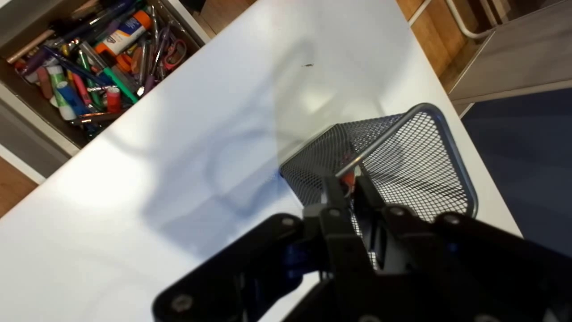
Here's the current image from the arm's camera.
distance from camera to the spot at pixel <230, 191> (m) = 0.28
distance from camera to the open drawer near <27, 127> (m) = 0.52
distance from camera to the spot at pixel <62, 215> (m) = 0.24
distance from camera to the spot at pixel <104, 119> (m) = 0.52
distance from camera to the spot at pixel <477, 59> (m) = 1.16
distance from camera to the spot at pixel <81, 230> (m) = 0.24
